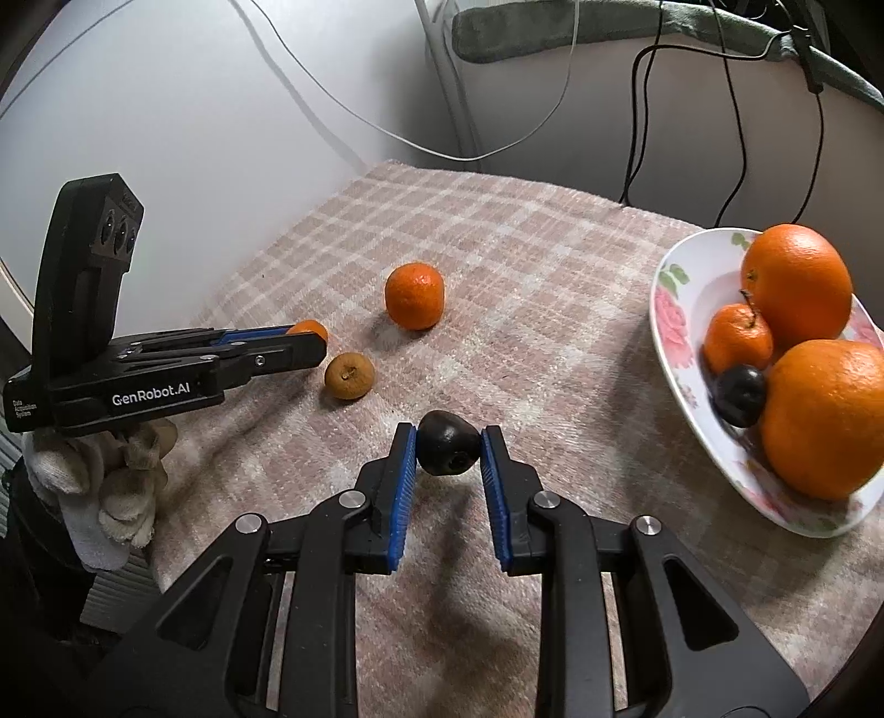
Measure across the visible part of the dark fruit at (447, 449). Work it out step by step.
True span ≈ 2.3 cm
Endpoints: (445, 475), (451, 413)
Apparent span = √((451 − 445)² + (475 − 413)²) = 62 px
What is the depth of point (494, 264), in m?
0.22
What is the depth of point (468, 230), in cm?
25.2
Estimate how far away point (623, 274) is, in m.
0.19
